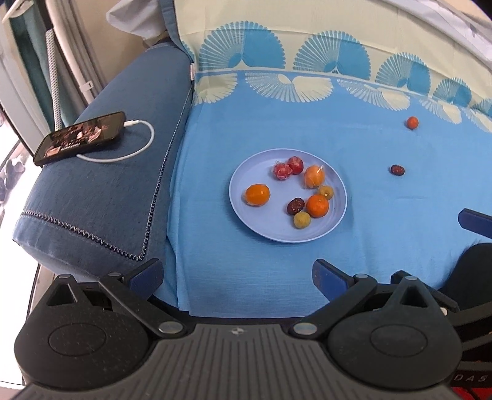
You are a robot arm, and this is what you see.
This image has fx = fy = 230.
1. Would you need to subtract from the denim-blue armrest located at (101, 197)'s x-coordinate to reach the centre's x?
No
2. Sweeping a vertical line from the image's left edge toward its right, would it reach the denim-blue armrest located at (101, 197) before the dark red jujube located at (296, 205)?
Yes
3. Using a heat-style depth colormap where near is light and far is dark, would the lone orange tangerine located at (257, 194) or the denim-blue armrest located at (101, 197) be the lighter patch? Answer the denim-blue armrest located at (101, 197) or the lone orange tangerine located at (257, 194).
The denim-blue armrest
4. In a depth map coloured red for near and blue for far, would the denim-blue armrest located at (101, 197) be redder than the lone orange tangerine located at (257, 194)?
Yes
